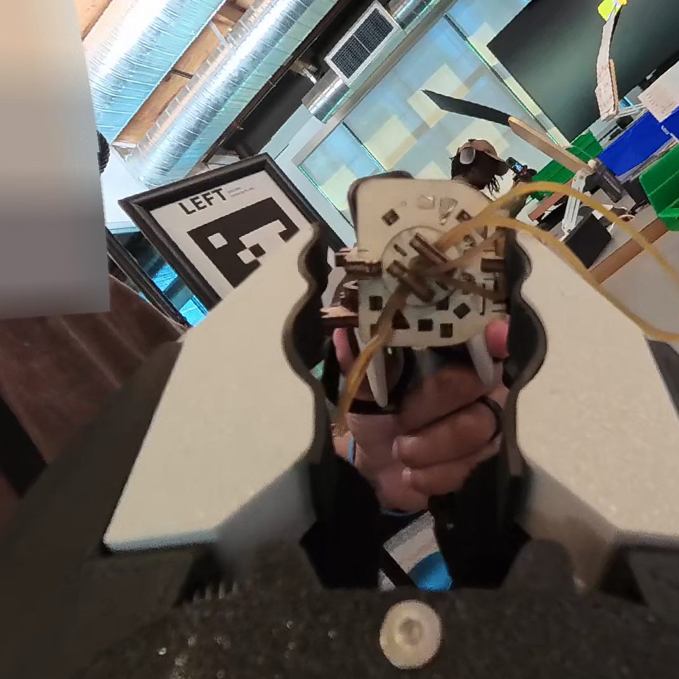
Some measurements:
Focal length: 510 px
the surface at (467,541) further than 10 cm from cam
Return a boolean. true
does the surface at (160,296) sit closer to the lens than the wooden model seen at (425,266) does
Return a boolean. false
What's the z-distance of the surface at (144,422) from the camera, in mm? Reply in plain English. Along the camera's viewing axis, the surface at (144,422) is 84 mm out.
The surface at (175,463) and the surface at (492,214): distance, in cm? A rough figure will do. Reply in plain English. A string stretched from the surface at (175,463) to the surface at (492,214) would measure 10 cm.
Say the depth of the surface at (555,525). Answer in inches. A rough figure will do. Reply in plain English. Seen from the camera, the surface at (555,525) lies at a depth of 3 in.
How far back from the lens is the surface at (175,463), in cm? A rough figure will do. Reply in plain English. Relative to the camera, the surface at (175,463) sits at a depth of 8 cm.
